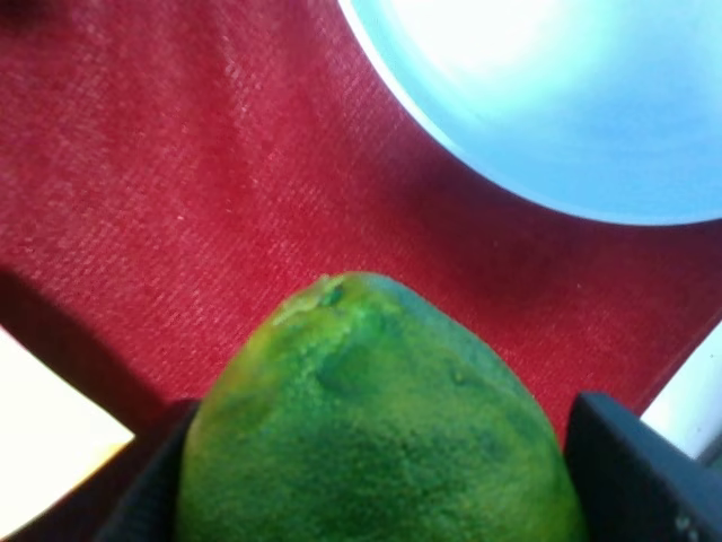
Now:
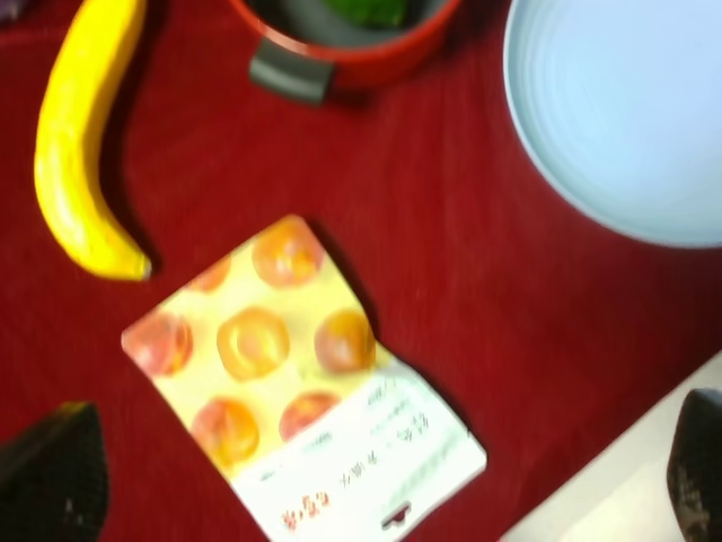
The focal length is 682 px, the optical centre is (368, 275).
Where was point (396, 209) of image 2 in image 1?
[161, 221]
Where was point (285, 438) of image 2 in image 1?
out of view
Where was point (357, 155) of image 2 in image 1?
[53, 127]
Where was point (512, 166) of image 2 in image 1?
[367, 100]
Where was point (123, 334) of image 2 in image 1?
out of view
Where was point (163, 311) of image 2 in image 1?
out of view
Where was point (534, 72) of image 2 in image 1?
out of view
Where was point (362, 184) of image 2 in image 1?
[81, 184]
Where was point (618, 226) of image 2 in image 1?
[574, 207]
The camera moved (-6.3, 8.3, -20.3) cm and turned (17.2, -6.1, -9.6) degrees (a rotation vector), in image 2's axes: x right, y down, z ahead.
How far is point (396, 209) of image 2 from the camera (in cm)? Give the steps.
Match in image 1: (161, 221)
Lens distortion: small
Without the rotation = (161, 221) rotated by (-17.2, 6.1, 9.6) degrees = (230, 398)
Shift in y = 398 - 209 = 189 px
Pixels from centre = 398 - 275 = 123 px
Depth = (focal length * move down - pixels from centre * move ahead) / shift = (682 * 8.3 - 123 * (-20.3)) / 189 = (5660.6 - (-2496.9)) / 189 = 8157.5 / 189 = 43.2 cm
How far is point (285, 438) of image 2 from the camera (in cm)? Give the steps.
Match in image 1: out of view, so can't triangulate
Estimated depth ~ 40.7 cm
